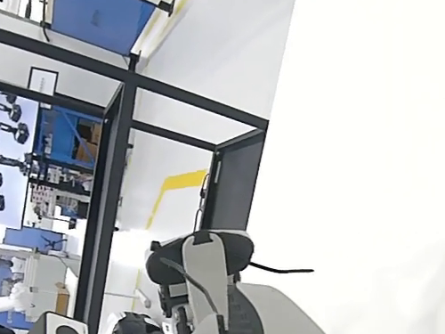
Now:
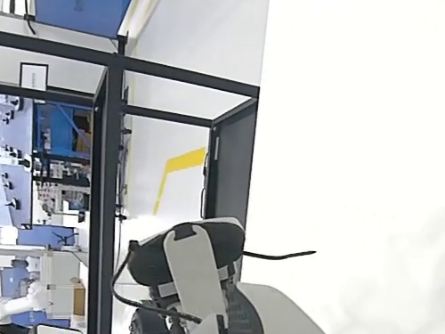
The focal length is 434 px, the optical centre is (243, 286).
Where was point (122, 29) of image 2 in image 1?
[135, 48]
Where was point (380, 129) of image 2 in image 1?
[378, 170]
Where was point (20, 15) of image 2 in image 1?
[36, 21]
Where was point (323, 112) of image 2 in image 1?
[327, 149]
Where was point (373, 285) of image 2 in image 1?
[359, 311]
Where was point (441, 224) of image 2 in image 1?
[426, 261]
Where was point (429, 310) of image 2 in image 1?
out of view
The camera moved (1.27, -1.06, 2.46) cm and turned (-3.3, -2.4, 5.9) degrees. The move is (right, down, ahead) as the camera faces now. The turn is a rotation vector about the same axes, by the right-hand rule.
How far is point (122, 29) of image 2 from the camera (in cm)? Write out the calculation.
Same point in image 1: (135, 48)
Lens distortion: too large to triangulate
Depth ≈ 426.2 cm
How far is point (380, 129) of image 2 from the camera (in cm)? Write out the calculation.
Same point in image 1: (378, 170)
Lens distortion: small
Corrected for the turn = (378, 170) rotated by (3.3, 2.4, -5.9) degrees = (386, 126)
Disparity in x = 386 − 380 = 6 px, too small to triangulate
Depth ≈ 36.1 cm
